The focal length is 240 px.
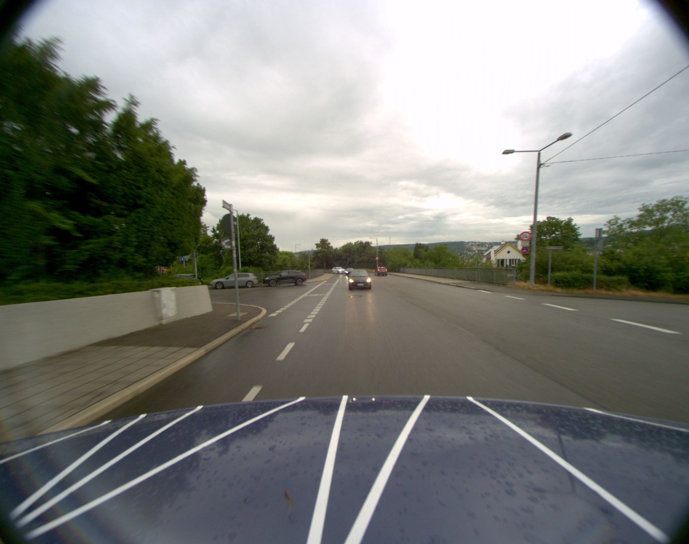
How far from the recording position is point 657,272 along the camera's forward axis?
14.0 m

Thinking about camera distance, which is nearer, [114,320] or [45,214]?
[45,214]

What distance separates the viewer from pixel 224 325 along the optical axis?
288 inches

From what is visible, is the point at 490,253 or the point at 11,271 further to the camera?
the point at 490,253

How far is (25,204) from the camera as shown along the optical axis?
4.82 metres

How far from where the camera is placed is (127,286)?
22.9 feet

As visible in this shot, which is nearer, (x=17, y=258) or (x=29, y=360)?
(x=29, y=360)

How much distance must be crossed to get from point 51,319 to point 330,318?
20.8 ft

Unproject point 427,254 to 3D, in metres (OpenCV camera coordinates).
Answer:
(16.43, -4.16, 48.76)

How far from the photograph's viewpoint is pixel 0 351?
371cm

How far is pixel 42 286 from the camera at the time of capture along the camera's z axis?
512 centimetres

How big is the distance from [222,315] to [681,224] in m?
48.8

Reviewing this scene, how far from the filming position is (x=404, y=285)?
2093 centimetres

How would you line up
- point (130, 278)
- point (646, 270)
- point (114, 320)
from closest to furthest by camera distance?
point (114, 320) < point (130, 278) < point (646, 270)

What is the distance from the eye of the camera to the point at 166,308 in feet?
22.6

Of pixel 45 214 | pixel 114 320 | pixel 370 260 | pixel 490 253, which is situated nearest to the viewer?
pixel 45 214

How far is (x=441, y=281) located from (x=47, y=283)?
76.3 feet

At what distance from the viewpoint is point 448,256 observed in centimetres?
4495

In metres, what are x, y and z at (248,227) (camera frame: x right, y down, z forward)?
(-11.50, -5.58, 28.72)

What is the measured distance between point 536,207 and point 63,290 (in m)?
20.6

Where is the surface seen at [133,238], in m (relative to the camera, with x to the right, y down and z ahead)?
(-5.63, -0.96, 6.41)

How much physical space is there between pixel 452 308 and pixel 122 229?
10728 millimetres

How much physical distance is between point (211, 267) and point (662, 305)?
34400 millimetres
